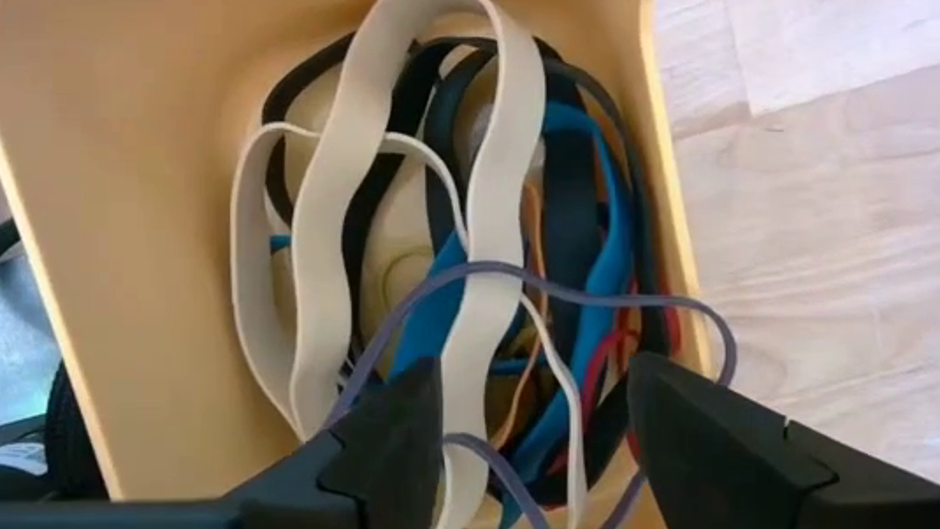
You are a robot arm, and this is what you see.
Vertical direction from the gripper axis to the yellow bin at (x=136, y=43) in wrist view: Up.
